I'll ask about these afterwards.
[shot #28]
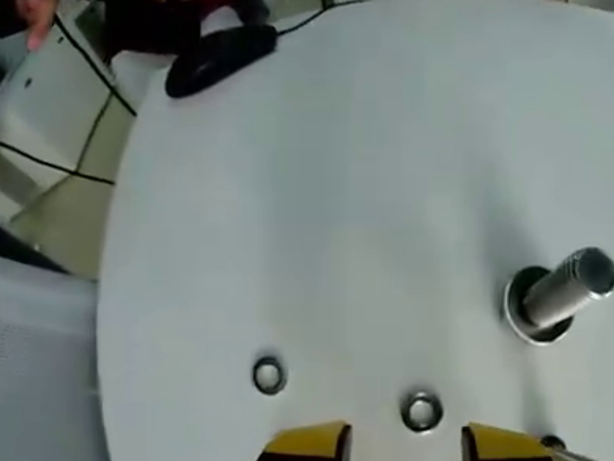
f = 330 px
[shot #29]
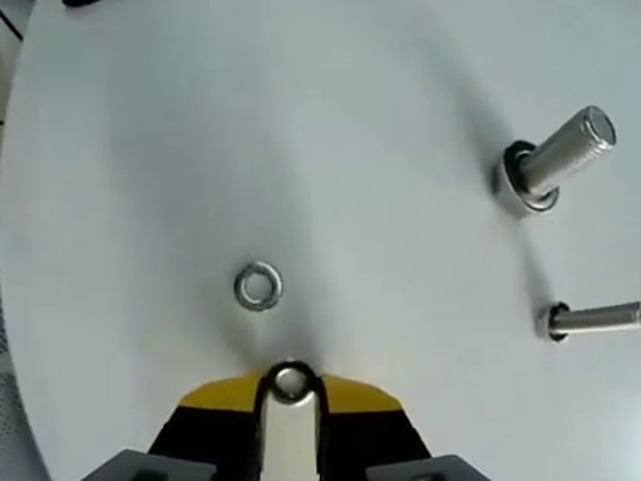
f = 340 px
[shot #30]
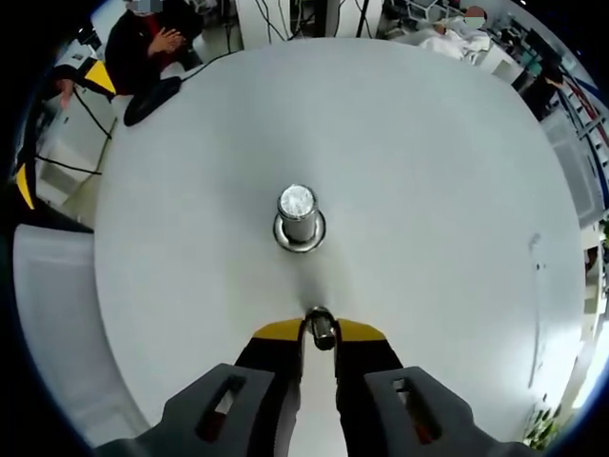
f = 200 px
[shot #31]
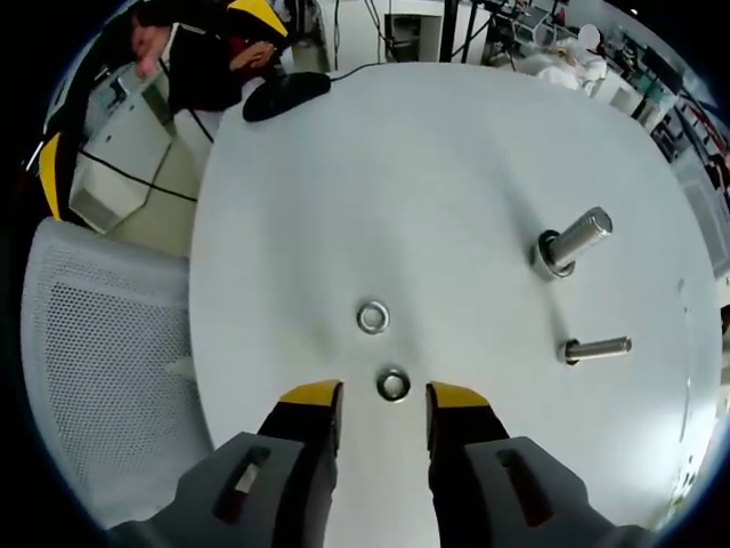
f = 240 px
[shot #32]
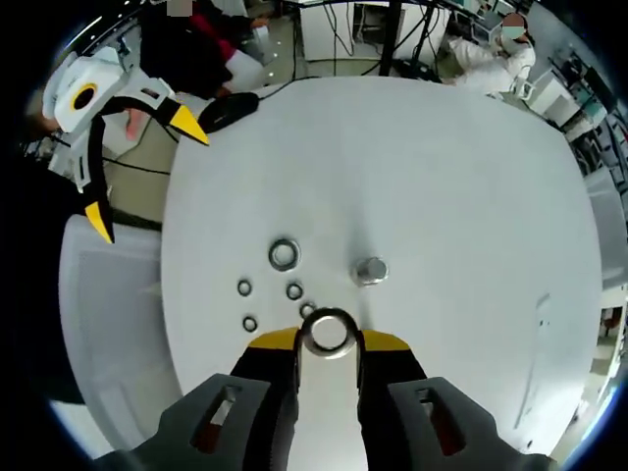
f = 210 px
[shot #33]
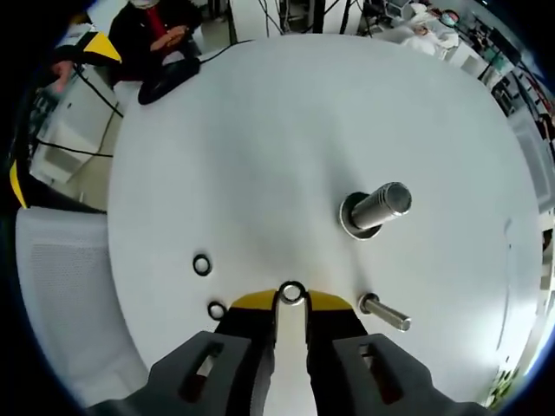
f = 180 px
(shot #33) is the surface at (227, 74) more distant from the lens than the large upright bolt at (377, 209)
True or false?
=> True.
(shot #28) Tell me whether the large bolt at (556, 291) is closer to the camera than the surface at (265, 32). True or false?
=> True.
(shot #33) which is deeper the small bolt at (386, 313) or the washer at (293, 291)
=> That's the washer.
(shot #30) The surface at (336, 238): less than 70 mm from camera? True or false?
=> False.
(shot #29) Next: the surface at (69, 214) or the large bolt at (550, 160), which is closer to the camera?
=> The large bolt at (550, 160) is in front.
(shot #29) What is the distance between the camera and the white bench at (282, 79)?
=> I'd estimate 153 mm.
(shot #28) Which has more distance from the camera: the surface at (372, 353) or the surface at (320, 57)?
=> The surface at (320, 57), I'd say.
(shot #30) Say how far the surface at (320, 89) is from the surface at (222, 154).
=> Estimated: 130 mm.
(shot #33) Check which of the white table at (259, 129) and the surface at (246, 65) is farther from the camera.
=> The surface at (246, 65) lies farther out.
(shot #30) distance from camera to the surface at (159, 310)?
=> It's 133 mm away.
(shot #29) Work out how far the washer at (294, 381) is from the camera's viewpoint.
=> About 120 mm from the camera.
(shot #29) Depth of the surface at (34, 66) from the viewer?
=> Estimated at 150 mm.
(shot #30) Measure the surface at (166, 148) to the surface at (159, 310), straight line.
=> Roughly 171 mm in a straight line.
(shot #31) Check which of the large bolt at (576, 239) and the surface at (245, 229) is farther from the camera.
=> The surface at (245, 229) lies farther out.
